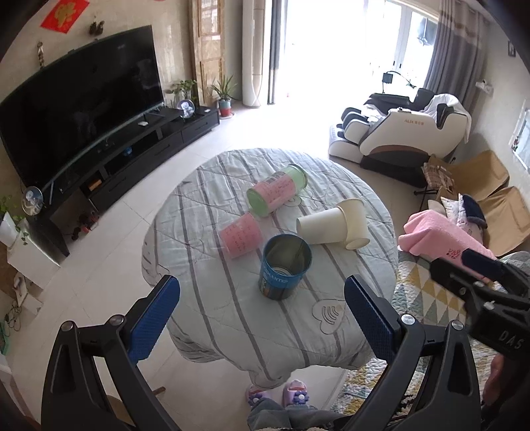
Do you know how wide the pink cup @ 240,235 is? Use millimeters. About 67 millimeters
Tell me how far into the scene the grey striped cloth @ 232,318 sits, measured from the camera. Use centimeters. About 29.7 centimeters
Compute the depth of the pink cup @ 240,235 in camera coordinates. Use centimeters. About 34.0 centimeters
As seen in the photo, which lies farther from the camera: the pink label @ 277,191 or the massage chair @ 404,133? The massage chair
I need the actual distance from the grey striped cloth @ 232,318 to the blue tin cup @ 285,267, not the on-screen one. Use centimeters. About 12.0 centimeters
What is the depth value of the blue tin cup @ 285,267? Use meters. About 0.309 meters
